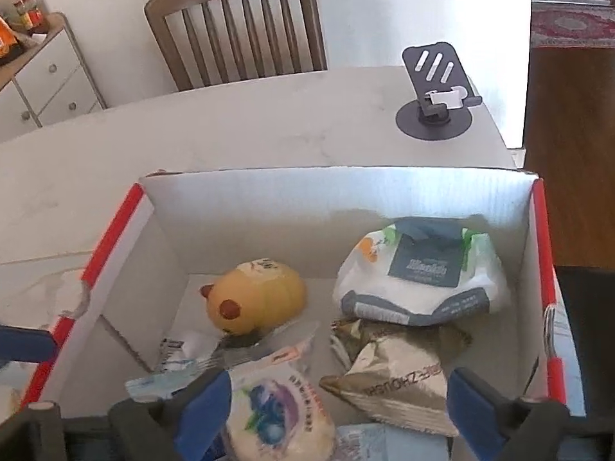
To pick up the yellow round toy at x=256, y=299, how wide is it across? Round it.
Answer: around 0.05m
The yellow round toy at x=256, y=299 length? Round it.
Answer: around 0.07m
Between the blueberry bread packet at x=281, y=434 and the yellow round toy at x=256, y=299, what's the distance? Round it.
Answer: around 0.10m
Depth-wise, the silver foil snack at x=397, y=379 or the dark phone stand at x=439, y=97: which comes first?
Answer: the silver foil snack
